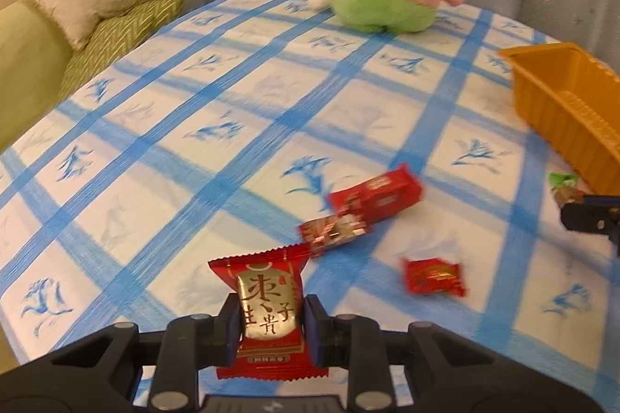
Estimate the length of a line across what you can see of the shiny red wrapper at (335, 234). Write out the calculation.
Real span ≈ 2.2 cm
Endpoints: (327, 216), (340, 245)
Span in pixels = sqrt((340 - 327)^2 + (245 - 216)^2) = 32 px
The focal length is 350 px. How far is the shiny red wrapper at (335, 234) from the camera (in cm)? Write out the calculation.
Depth = focal length * real span / span in pixels = 350 * 2.2 / 32 = 24.1 cm
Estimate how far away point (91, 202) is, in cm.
29.7
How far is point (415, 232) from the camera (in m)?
0.24
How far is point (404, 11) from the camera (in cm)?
37.9
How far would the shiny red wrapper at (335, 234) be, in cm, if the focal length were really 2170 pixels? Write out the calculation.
Depth = focal length * real span / span in pixels = 2170 * 2.2 / 32 = 149.2 cm
